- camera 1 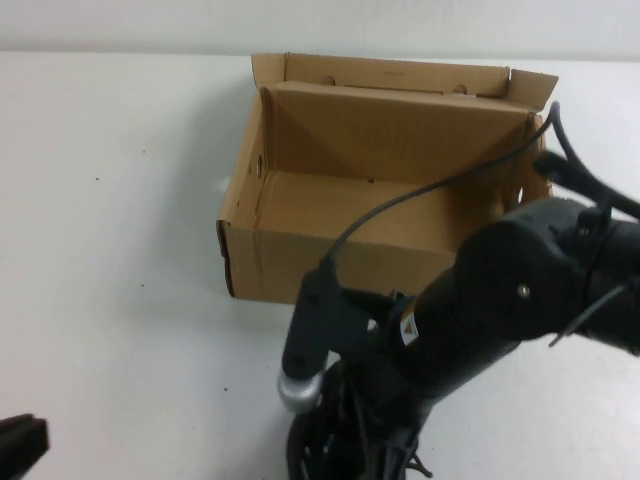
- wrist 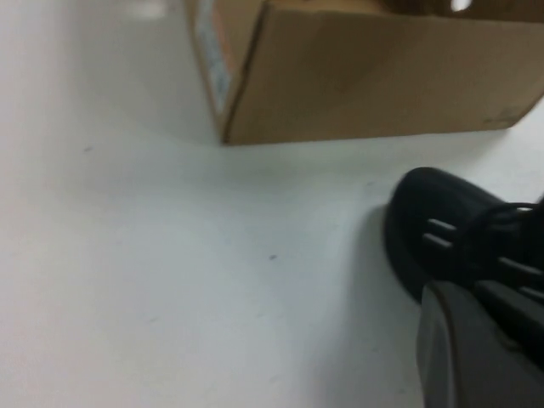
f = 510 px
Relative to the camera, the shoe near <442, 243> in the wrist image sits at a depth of 35.0 centimetres.
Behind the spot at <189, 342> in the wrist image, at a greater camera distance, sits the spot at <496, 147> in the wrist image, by 18.3 centimetres.
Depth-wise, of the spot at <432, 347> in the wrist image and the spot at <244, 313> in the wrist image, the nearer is the spot at <432, 347> in the wrist image.
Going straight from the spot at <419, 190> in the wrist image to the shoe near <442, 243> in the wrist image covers 5.1 centimetres.
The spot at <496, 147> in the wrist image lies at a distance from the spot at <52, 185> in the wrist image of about 39.7 centimetres.
